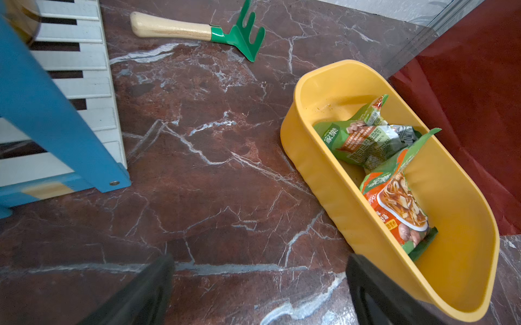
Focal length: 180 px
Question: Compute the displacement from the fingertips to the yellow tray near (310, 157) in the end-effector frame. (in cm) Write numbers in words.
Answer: Five centimetres right, then one centimetre up, then ten centimetres forward.

